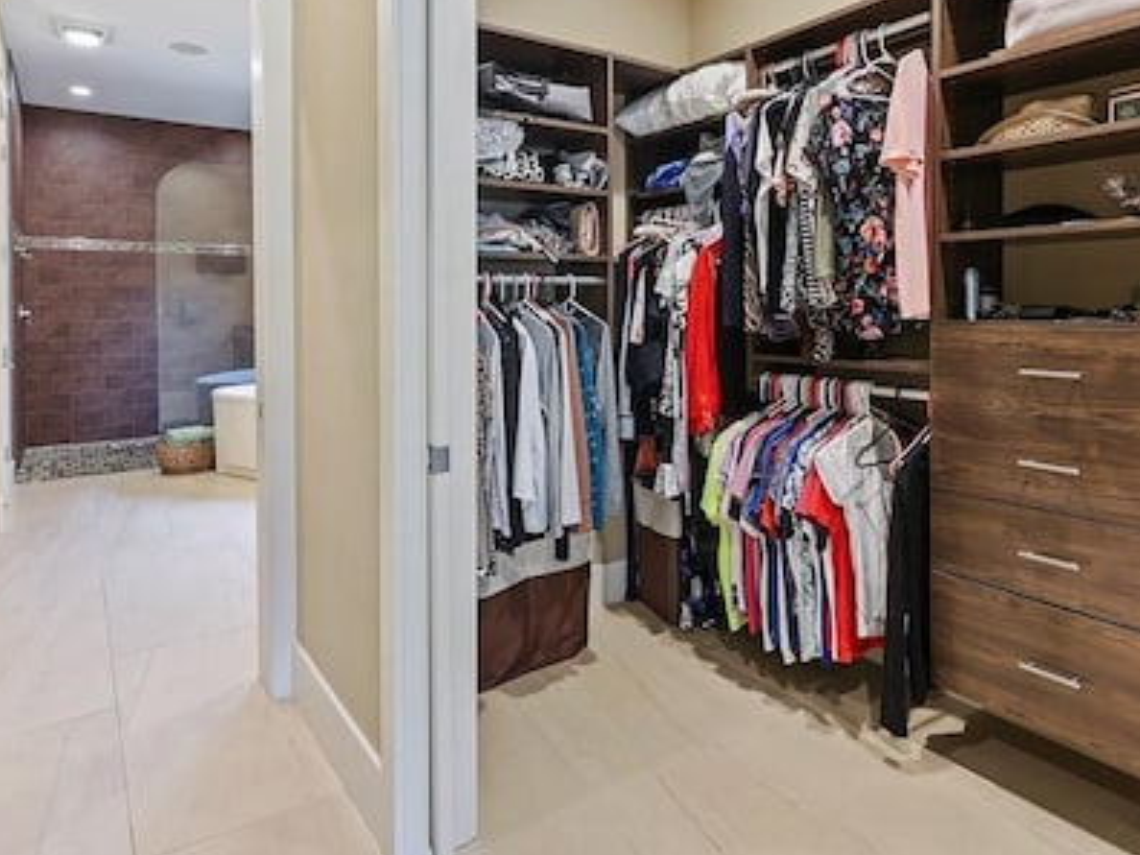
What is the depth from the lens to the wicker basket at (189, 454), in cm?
499.2
